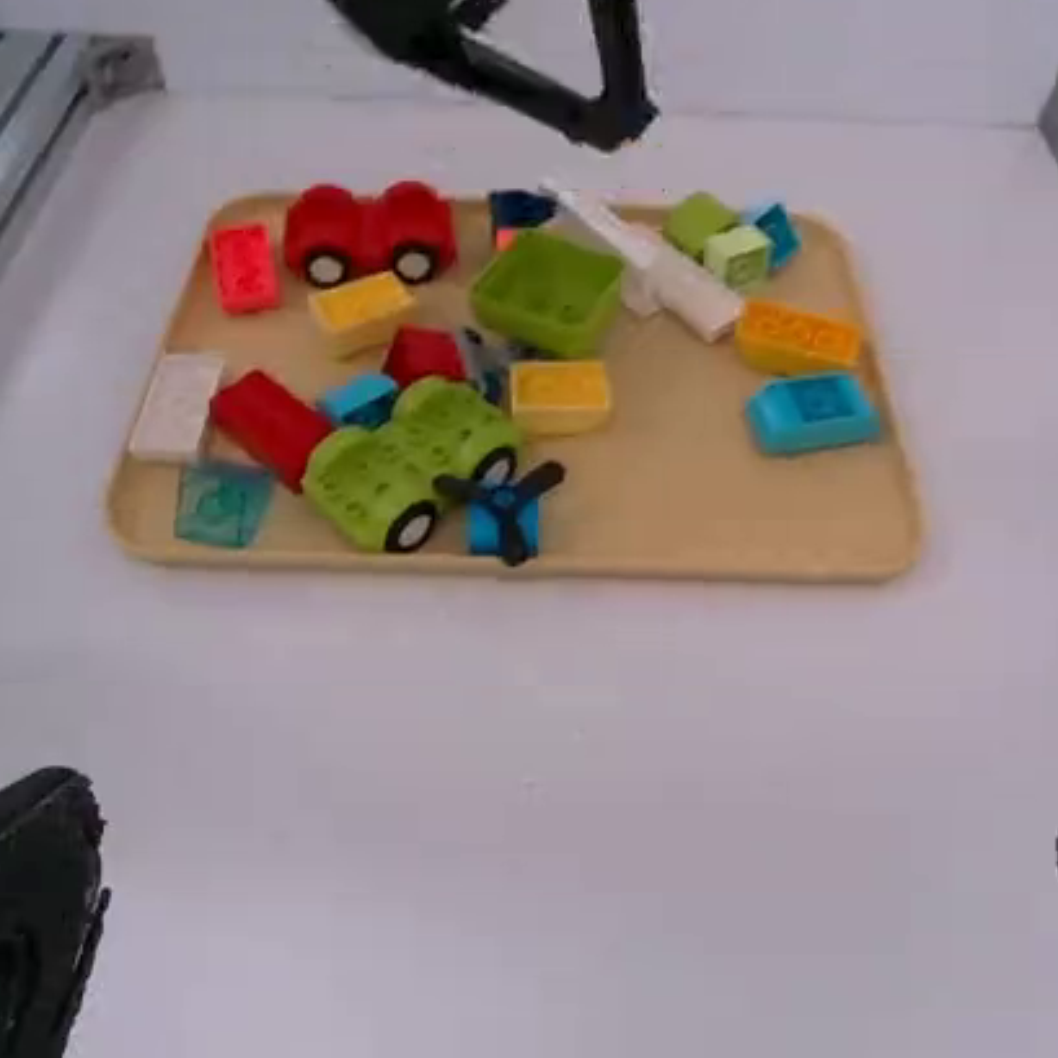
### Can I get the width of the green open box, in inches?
About 3 inches.

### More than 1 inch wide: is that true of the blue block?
Yes.

